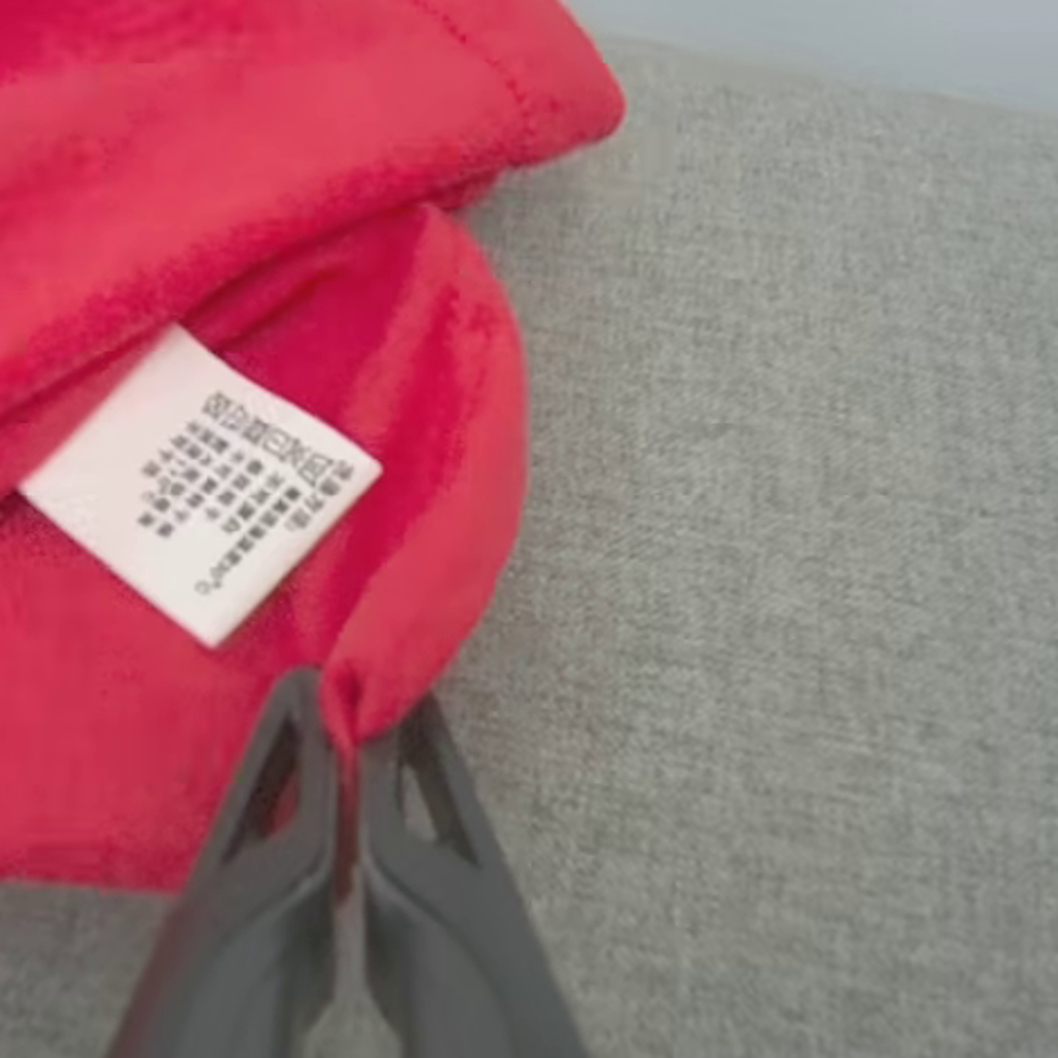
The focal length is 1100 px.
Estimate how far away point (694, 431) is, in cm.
13.5
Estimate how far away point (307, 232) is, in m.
0.134
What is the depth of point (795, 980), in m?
0.106
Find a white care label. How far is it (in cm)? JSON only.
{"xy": [201, 480], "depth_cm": 12.4}
